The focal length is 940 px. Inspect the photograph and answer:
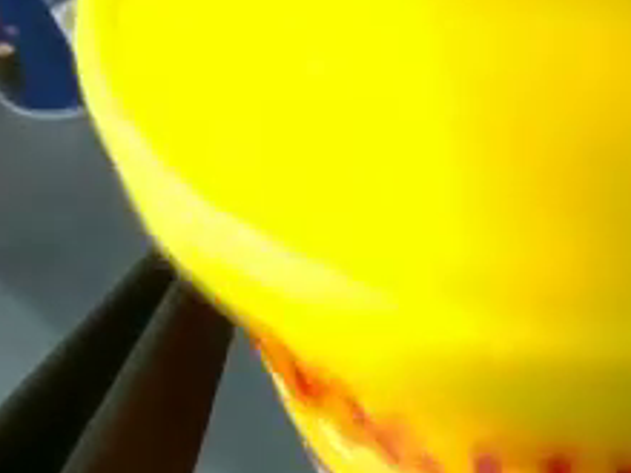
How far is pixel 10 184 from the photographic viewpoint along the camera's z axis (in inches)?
14.98

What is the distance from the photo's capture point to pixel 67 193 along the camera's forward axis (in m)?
0.37

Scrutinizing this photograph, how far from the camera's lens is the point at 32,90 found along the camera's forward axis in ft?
1.27

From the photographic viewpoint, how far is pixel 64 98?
1.286ft

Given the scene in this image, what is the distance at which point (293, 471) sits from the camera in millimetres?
280
